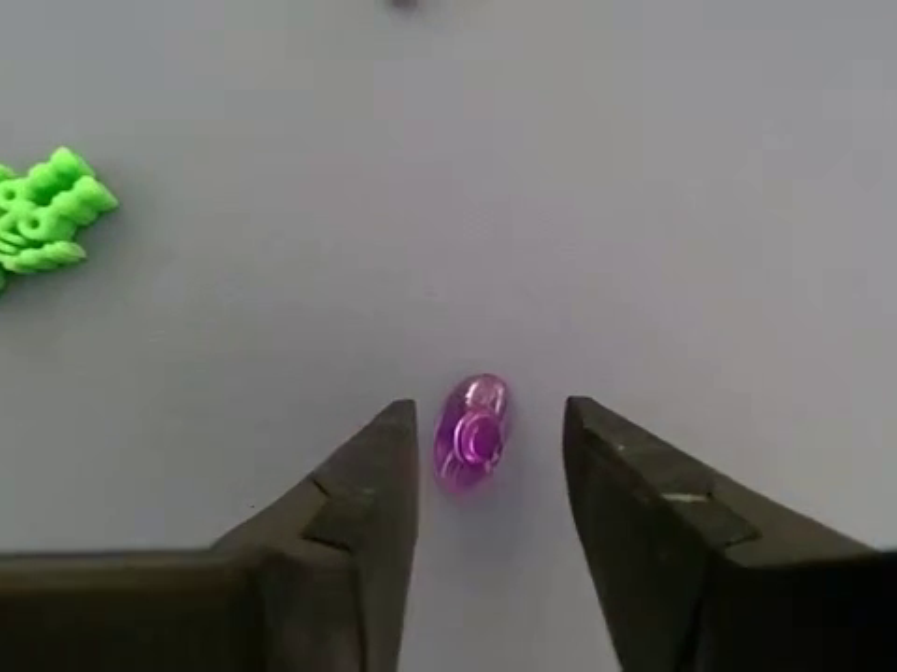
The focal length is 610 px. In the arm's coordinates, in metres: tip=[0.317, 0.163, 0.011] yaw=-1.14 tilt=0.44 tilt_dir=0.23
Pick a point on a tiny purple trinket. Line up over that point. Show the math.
Tiny purple trinket: pixel (471, 434)
Going straight down, the gripper lands at: (479, 432)
Error right in the image ≈ -0.001 m
Error up in the image ≈ 0.000 m
Image right, in the arm's axes = (cos(yaw), sin(yaw)) = (cos(-1.14), sin(-1.14)) = (0.418, -0.909)
Image up, in the arm's axes = (-sin(yaw), cos(yaw)) = (0.909, 0.418)
Move = error right × image right + error up × image up = -0.001 × (0.418, -0.909) + 0.000 × (0.909, 0.418) = (0.000, 0.001) m
New position = tip + move = (0.317, 0.163) + (0.000, 0.001) = (0.317, 0.164) m
Length of the move = √(0.000² + 0.001²) = 0.001 m
Lined up already (within 0.02 m)? 0.001 < 0.02, so yes
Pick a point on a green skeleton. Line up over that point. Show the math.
Green skeleton: pixel (4, 228)
Going straight down, the gripper lands at: (479, 432)
Error right in the image ≈ -0.085 m
Error up in the image ≈ 0.036 m
Image right, in the arm's axes = (cos(yaw), sin(yaw)) = (cos(-1.14), sin(-1.14)) = (0.418, -0.909)
Image up, in the arm's axes = (-sin(yaw), cos(yaw)) = (0.909, 0.418)
Move = error right × image right + error up × image up = -0.085 × (0.418, -0.909) + 0.036 × (0.909, 0.418) = (-0.003, 0.092) m
New position = tip + move = (0.317, 0.163) + (-0.003, 0.092) = (0.314, 0.255) m
Length of the move = √((-0.003)² + 0.092²) = 0.092 m
Lined up already (within 0.02 m)? 0.092 ≥ 0.02, so no
